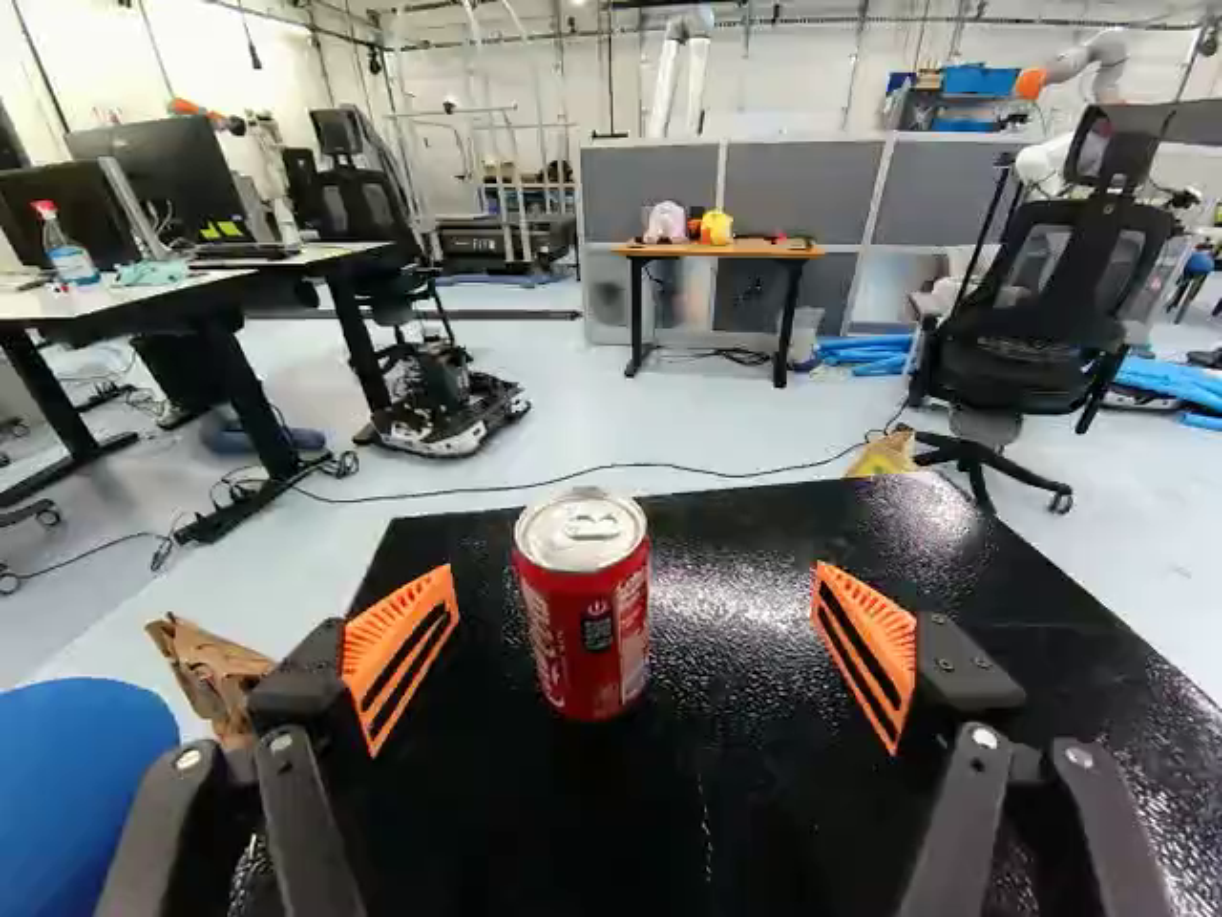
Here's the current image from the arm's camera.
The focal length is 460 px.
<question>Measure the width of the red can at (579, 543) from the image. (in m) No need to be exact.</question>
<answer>0.05m</answer>
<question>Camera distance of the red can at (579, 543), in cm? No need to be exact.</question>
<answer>18cm</answer>
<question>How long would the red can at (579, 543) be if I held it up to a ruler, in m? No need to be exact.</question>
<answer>0.11m</answer>
